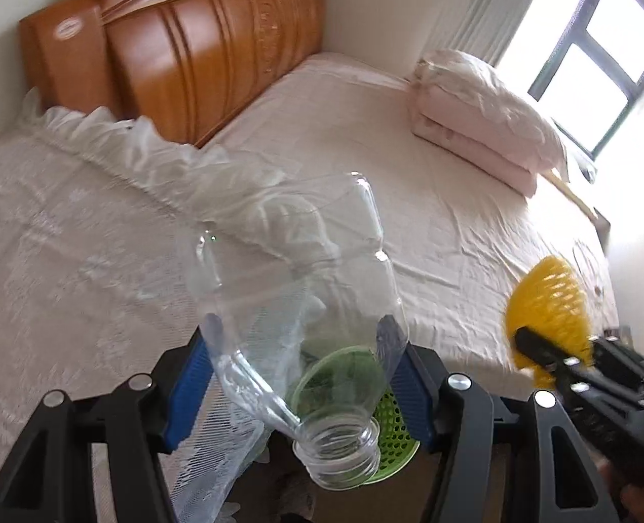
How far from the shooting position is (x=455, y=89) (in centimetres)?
93.0

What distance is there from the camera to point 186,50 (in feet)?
1.766

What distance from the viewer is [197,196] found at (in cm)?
31.3

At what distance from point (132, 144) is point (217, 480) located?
0.389m

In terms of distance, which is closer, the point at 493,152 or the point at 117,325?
the point at 117,325

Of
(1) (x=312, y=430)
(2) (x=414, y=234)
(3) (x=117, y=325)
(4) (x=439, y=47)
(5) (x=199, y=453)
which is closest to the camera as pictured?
(1) (x=312, y=430)

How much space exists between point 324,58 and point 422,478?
193.3 cm

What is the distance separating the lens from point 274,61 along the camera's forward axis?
3.169 feet

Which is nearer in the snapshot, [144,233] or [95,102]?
[144,233]

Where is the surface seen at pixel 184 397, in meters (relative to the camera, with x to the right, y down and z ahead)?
(-0.039, 0.040, 0.077)

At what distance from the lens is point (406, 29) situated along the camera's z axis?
1.262 m

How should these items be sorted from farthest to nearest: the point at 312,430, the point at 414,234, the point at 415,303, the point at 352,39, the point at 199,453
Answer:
the point at 352,39
the point at 414,234
the point at 415,303
the point at 199,453
the point at 312,430

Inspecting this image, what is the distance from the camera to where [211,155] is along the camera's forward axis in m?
0.332

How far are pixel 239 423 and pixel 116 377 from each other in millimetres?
110

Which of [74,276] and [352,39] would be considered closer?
[74,276]

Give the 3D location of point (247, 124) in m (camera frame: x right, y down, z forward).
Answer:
(-0.229, -0.431, 0.894)

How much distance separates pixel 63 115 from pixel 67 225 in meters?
0.250

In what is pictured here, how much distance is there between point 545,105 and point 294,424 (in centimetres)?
279.3

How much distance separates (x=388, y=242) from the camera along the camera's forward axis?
79.1cm

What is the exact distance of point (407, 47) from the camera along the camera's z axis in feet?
4.409

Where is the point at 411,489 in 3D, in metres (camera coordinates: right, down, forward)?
(0.348, 0.846, 0.894)

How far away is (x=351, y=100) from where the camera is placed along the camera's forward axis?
115.5 centimetres

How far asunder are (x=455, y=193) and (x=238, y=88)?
2.611ft
